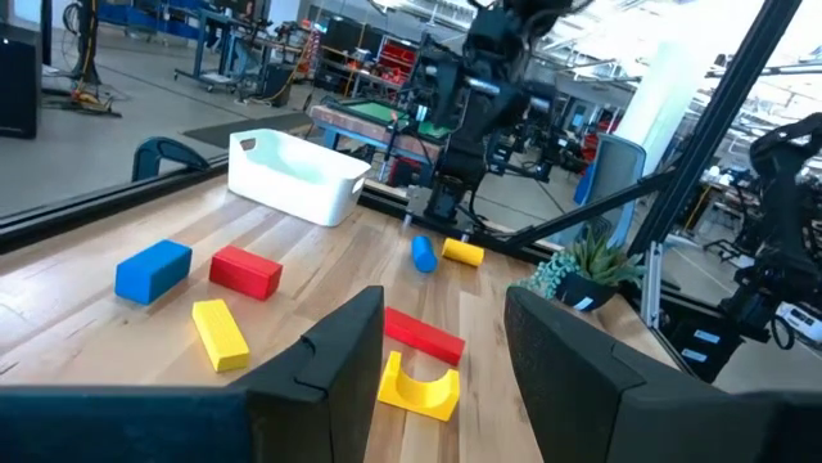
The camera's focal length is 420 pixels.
Prompt: As a diptych made by cutting this image in two, which panel shows the red block located at (244, 272), left or right?
Response: Left.

Prompt: If this photo were printed on thin paper and held up to a light, would the yellow bar located at (226, 347) look to the right or left of the yellow arch located at (429, 399) when seen from the front?
Response: Left.

Prompt: Does the blue cube located at (149, 274) come after or before the image centre in a right-to-left scan?
Response: After.

Prompt: In which direction, rightward or leftward from the camera, would a sideways sweep of the yellow arch located at (429, 399) bring it into contact with the yellow bar located at (226, 347)?
Response: Leftward.

Prompt: Right or left: which direction should I push the red block located at (244, 272) to widen its gap from the photo's centre line?
Response: Left.

